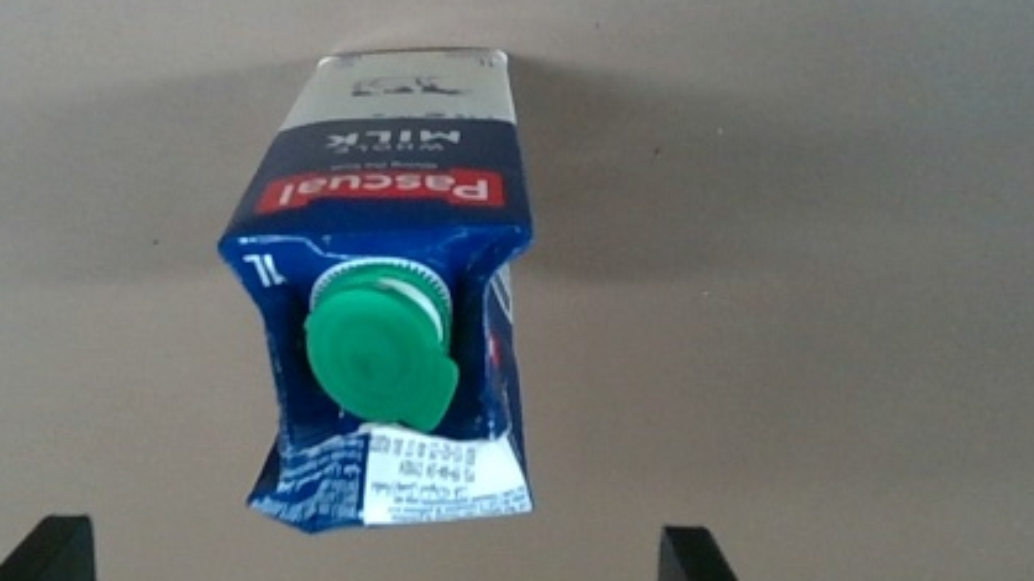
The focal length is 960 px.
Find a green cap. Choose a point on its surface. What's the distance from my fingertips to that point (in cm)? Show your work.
Where the fingertips would meet: at (378, 578), depth ≈ 16.4 cm
Green cap: at (377, 330), depth ≈ 19.8 cm
Forward = object depth - fingertip depth = 19.8 - 16.4 = 3.4 cm
Right of the fingertips ≈ -0.2 cm
Down from the fingertips ≈ -3.9 cm
Straight-line distance = √(forward² + right² + down²) = √(3.4² + (-0.2)² + (-3.9)²) = 5.2 cm
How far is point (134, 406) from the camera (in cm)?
44.4
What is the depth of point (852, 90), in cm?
38.6
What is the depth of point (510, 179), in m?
0.232
